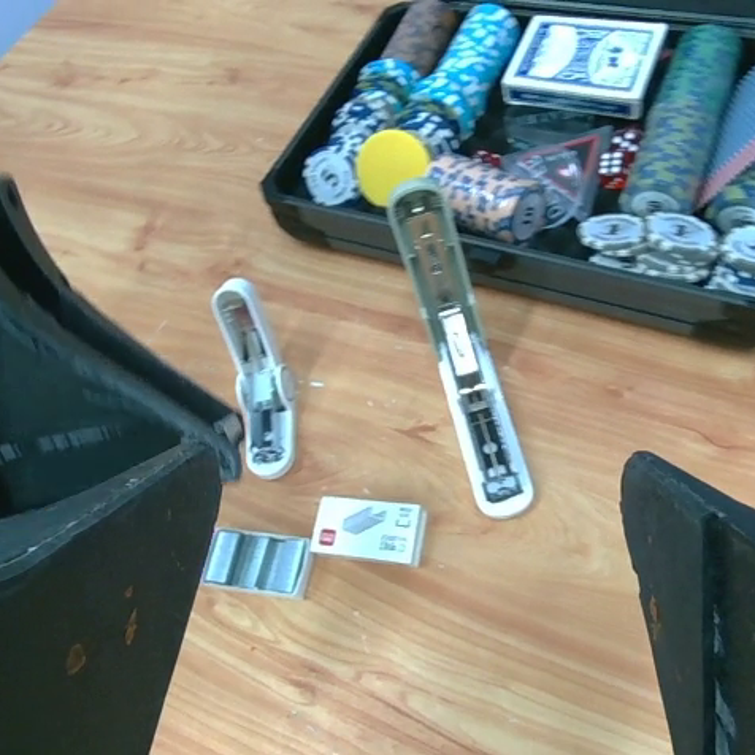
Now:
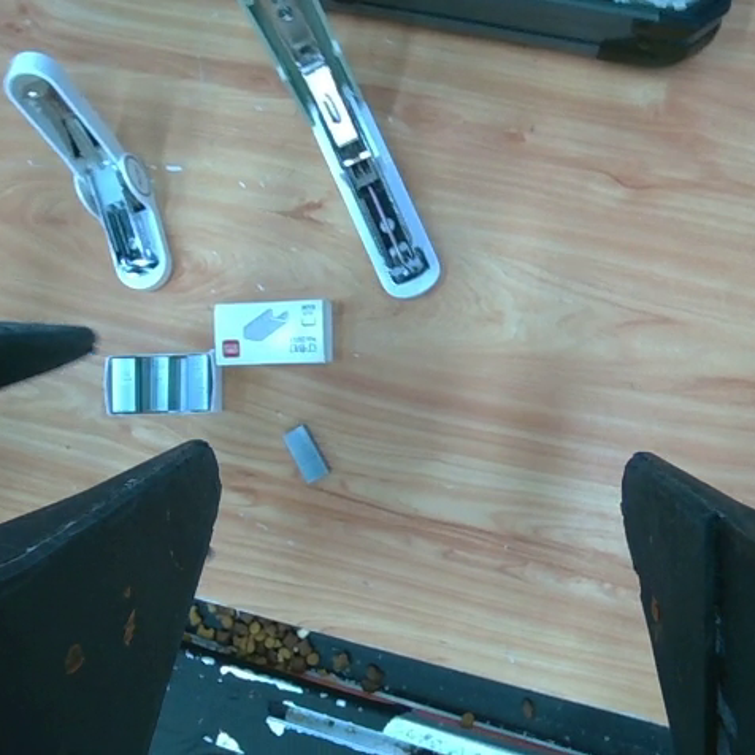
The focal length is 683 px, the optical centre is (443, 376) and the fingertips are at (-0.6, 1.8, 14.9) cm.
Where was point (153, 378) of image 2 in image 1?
[249, 555]
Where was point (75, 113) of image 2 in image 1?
[256, 326]
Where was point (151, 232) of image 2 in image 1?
[285, 430]
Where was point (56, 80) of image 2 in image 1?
[251, 298]
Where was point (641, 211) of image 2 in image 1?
[731, 469]
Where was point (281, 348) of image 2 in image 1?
[373, 543]
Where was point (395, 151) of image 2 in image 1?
[506, 391]
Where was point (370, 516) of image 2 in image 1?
[424, 739]
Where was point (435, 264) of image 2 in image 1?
[529, 490]
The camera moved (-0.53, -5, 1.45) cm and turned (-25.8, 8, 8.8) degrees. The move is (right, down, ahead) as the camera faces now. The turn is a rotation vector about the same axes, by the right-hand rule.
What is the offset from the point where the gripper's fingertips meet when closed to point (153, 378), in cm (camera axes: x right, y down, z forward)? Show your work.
Match in image 1: (249, 555)
Lens distortion: small
Corrected for the turn = (249, 555) rotated by (25.8, -8, -8.8) degrees = (153, 280)
Parallax in y = 280 - 378 = -98 px
Pixels from centre = 280 - 376 = -96 px
Depth = (focal length · move down - pixels from centre · move ahead) / parallax = (683 · (-5) - (-96) · 1.45) / (-98) = (-3415 - (-139.2)) / (-98) = -3275.8 / (-98) = 33.4 cm
Right of the camera = (x - centre x) · depth / focal length = (153 - 443) · 33.4 / 683 = -14.2 cm
Down from the camera = (y - centre y) · depth / focal length = (378 - 376) · 33.4 / 683 = 0.1 cm
From the fingertips = (right, down, depth) - fingertips = (-14.2, 0.1, 33.4) - (-0.6, 1.8, 14.9) = (-13.6, -1.7, 18.5) cm
Between the fingers? no
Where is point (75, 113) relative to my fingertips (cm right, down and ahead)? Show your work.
Match in image 1: (256, 326)
Lens distortion: small
Corrected for the turn = (256, 326) rotated by (25.8, -8, -8.8) degrees = (78, 16)
Parallax in y = 16 - 113 = -97 px
Pixels from centre = 16 - 376 = -360 px
Depth = (focal length · move down - pixels from centre · move ahead) / parallax = (683 · (-5) - (-360) · 1.45) / (-97) = (-3415 - (-522)) / (-97) = -2893 / (-97) = 29.8 cm
Right of the camera ≈ -16.2 cm
Down from the camera ≈ -11.7 cm
From the fingertips = (right, down, depth) - fingertips = (-16.2, -11.7, 29.8) - (-0.6, 1.8, 14.9) = (-15.6, -13.5, 14.9) cm
Between the fingers? no
